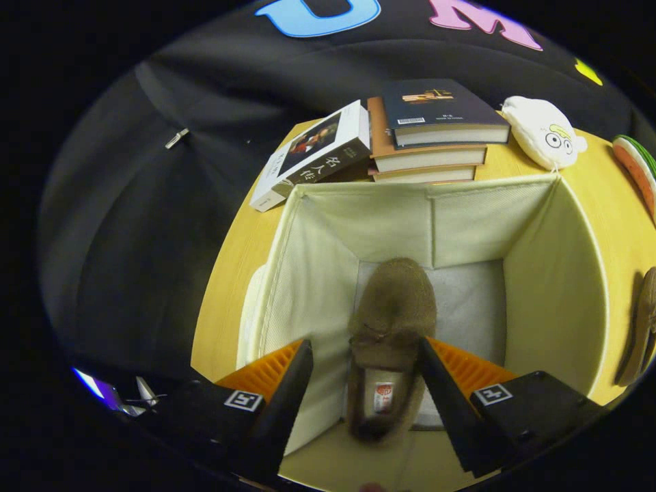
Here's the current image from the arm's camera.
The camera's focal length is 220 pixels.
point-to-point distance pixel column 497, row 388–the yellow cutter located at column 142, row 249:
Not in the image.
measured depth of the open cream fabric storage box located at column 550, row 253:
10 cm.
